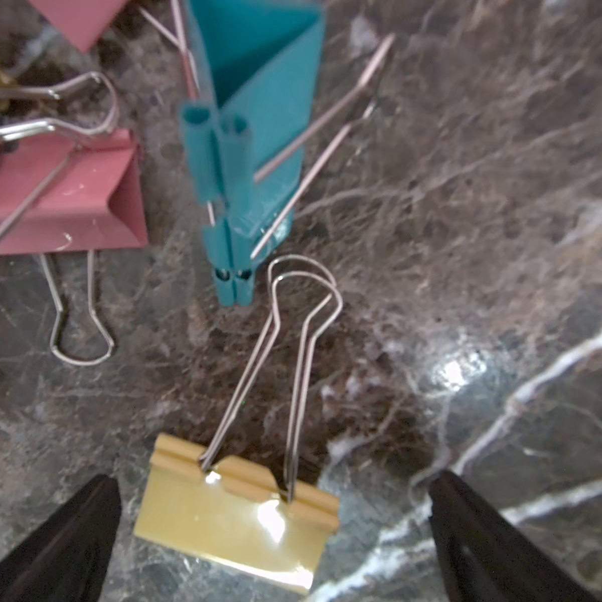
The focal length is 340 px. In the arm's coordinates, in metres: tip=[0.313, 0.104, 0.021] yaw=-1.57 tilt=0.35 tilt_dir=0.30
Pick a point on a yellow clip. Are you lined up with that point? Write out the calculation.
Yellow clip: pixel (234, 516)
Where the gripper would land: (271, 494)
Gap right in the picture: about -0.009 m
Gap up in the picture: about -0.001 m
Picture right, in the arm's axes = (cos(yaw), sin(yaw)) = (cos(-1.57), sin(-1.57)) = (0.001, -1.000)
Picture up, in the arm's axes = (-sin(yaw), cos(yaw)) = (1.000, 0.001)
Move = gap right * picture right + gap up * picture up = -0.009 * (0.001, -1.000) + (-0.001) * (1.000, 0.001) = (-0.001, 0.009) m
Goal = tip + move = (0.313, 0.104) + (-0.001, 0.009) = (0.312, 0.113) m
Length of the move = sqrt((-0.001)^2 + 0.009^2) = 0.009 m
Lined up (within 0.02 m)? 0.009 < 0.02, so yes
